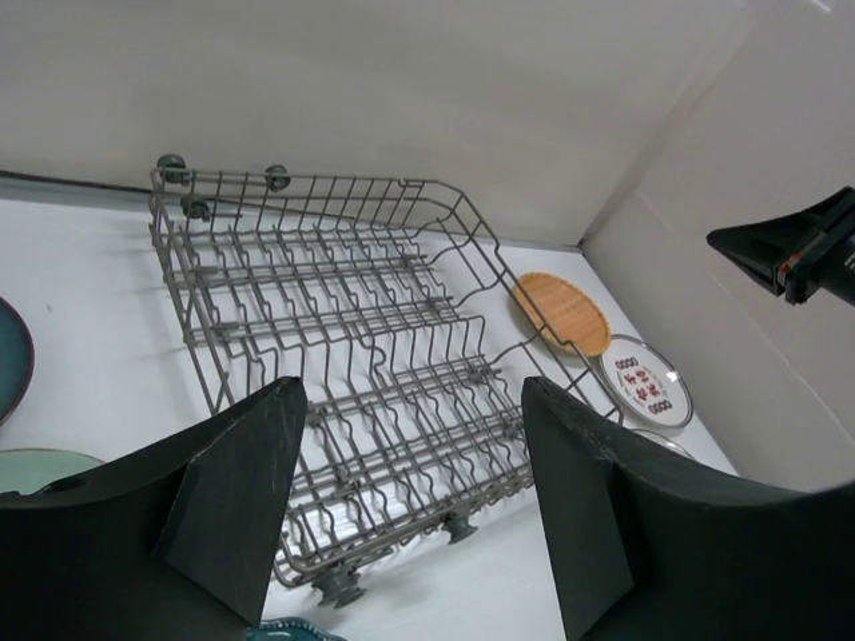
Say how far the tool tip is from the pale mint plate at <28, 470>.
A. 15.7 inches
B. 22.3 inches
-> A. 15.7 inches
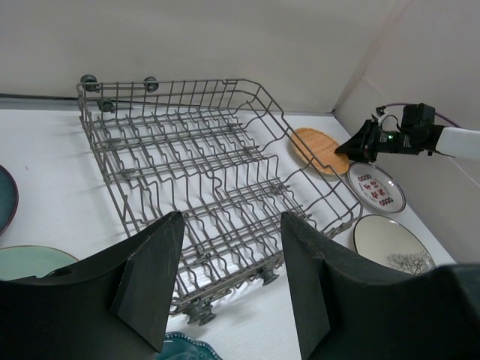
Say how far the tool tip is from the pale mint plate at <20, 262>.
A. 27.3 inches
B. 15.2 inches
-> B. 15.2 inches
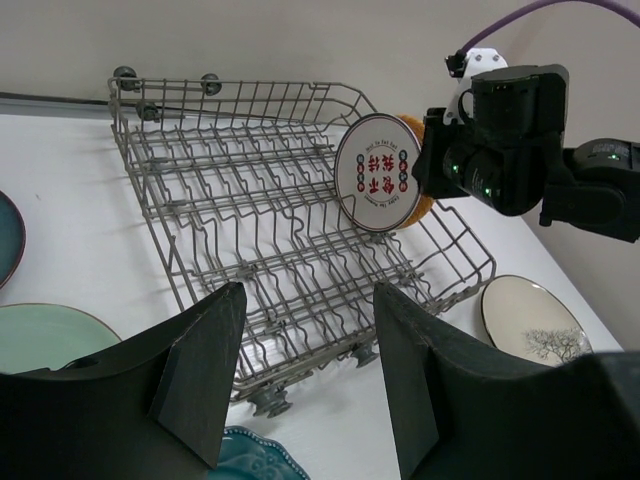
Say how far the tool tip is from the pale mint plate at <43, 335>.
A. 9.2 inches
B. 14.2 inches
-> B. 14.2 inches
